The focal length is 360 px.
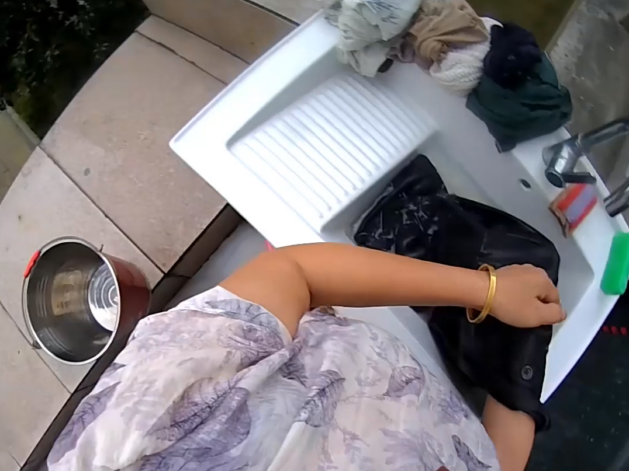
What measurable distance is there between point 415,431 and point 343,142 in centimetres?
45.5

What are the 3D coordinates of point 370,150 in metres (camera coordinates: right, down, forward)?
(0.094, -0.139, 0.575)

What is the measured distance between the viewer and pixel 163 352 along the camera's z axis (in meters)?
0.169

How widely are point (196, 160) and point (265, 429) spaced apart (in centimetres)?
43.4

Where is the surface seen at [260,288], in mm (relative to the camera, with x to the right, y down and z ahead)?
(-44, 44, 294)

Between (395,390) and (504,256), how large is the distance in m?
0.324

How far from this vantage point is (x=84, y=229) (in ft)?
3.515

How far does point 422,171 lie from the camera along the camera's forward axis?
2.091ft

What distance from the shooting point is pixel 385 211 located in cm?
62.3

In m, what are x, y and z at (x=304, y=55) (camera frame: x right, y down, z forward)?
(-0.003, -0.294, 0.538)

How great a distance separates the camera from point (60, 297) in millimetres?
1065

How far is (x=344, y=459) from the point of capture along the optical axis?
15.9cm

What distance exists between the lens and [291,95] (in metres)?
0.558

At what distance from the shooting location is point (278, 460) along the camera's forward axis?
139 millimetres

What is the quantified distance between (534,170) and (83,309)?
129.2 centimetres

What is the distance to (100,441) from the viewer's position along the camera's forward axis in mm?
106

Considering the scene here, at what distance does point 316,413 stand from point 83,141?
1.357 metres

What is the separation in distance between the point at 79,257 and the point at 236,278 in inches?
44.02
